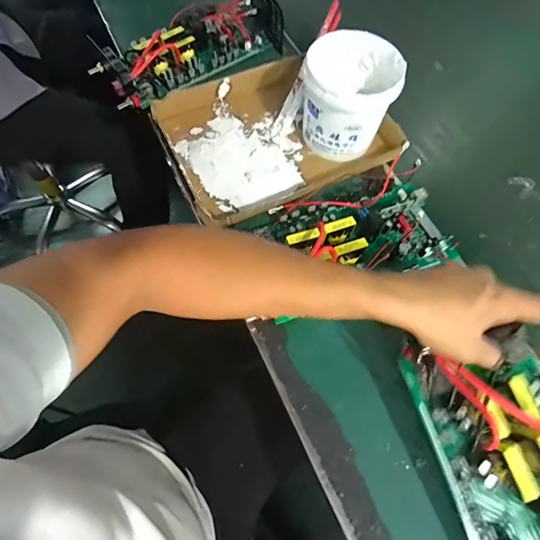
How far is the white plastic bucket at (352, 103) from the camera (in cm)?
50.0
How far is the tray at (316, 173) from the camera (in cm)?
54.3
